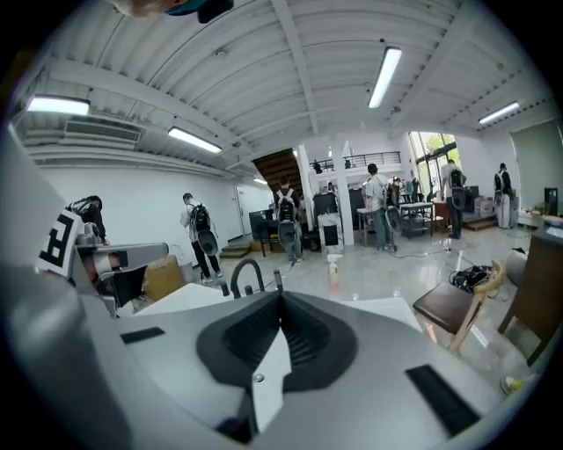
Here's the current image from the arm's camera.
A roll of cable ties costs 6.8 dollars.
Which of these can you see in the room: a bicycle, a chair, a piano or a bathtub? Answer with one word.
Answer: Chair
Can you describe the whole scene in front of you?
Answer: I'm looking through a wide, fisheye view into a bright, white-walled room with a ribbed ceiling and long lights. Several people are standing around the room, many of them wearing backpack-like gear, with tables and other furniture near them. A wooden chair with a dark seat is on the right, and a smooth grey surface with dark parts fills the bottom of the view.
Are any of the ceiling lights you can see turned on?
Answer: Yes, several long ceiling lights are glowing.
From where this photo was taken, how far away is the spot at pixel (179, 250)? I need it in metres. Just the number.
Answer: 2.41
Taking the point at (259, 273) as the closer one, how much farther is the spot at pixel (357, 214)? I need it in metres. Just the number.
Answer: 2.42
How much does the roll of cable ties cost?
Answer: 6.8 dollars
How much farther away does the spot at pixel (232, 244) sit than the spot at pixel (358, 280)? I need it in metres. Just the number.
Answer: 2.58
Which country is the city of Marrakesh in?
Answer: Marrakesh is in Morocco.
